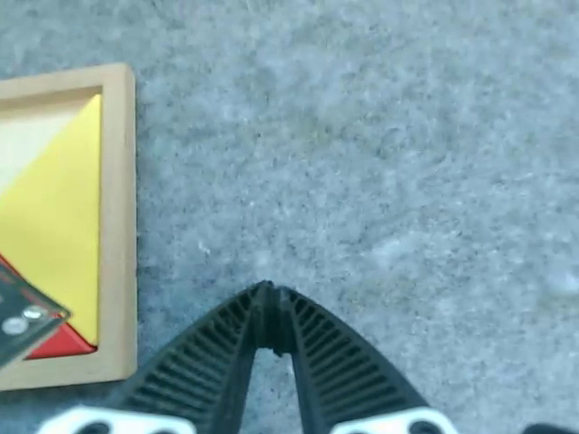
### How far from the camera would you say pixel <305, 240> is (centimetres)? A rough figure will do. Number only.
15

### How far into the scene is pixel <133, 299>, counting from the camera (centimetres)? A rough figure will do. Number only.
15

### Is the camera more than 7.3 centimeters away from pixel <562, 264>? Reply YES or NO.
YES

